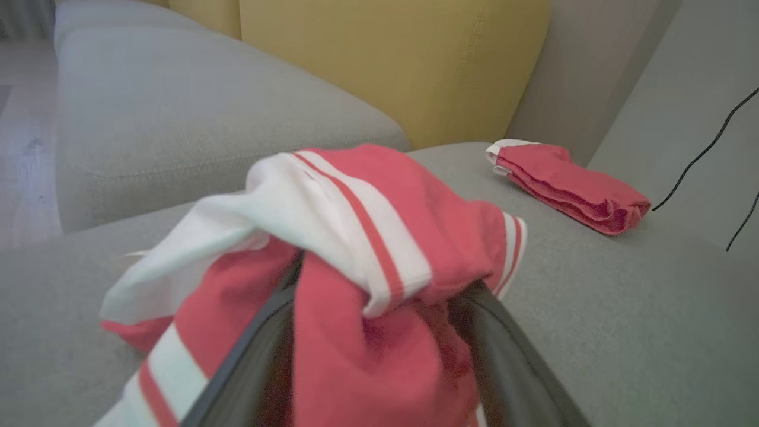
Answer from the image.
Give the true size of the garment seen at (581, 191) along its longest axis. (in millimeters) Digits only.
169
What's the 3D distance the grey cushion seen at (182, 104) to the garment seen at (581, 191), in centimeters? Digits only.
53.4
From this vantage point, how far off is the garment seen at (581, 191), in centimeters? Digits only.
29.7
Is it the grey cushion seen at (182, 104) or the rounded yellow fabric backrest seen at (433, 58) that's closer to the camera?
grey cushion
